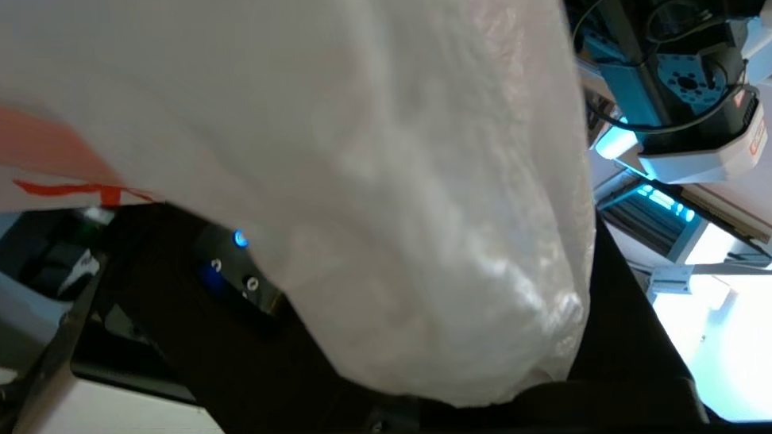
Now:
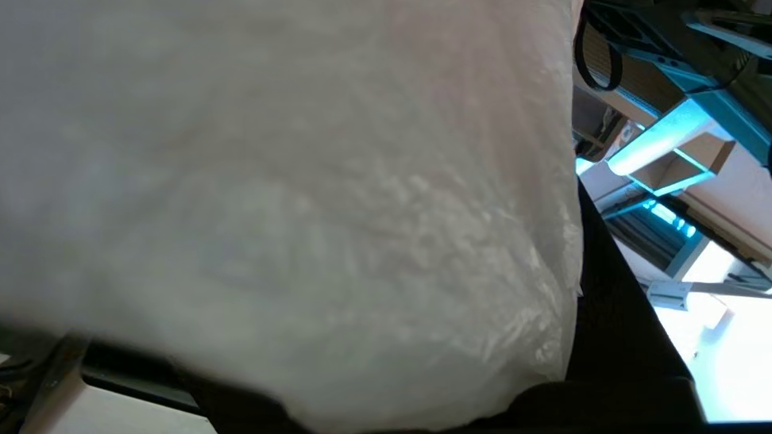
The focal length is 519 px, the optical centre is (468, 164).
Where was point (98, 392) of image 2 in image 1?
[89, 387]
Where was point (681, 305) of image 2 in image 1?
[685, 289]
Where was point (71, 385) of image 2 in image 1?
[61, 382]
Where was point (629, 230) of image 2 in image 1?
[627, 218]
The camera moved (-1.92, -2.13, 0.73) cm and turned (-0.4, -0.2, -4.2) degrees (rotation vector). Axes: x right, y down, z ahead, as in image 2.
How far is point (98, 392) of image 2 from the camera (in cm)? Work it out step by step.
In image 1: (89, 387)
Lens distortion: small
With the camera's turn undone = (89, 387) rotated by (0.4, 0.2, 4.2) degrees = (78, 354)
Shift in y = 354 − 392 = -38 px
Pixels from centre = 354 − 164 = 190 px
Depth = (focal length × move down − pixels from centre × move ahead) / shift = (519 × (-2.13) − 190 × 0.73) / (-38) = (-1105.47 − 138.7) / (-38) = -1244.17 / (-38) = 32.7 cm
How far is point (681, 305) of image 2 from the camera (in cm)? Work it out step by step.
In image 1: (685, 289)
Lens distortion: small
With the camera's turn undone = (685, 289) rotated by (0.4, 0.2, 4.2) degrees = (677, 301)
Shift in x = 677 − 681 = -4 px, too small to triangulate
Depth by eye ≈ 258.7 cm
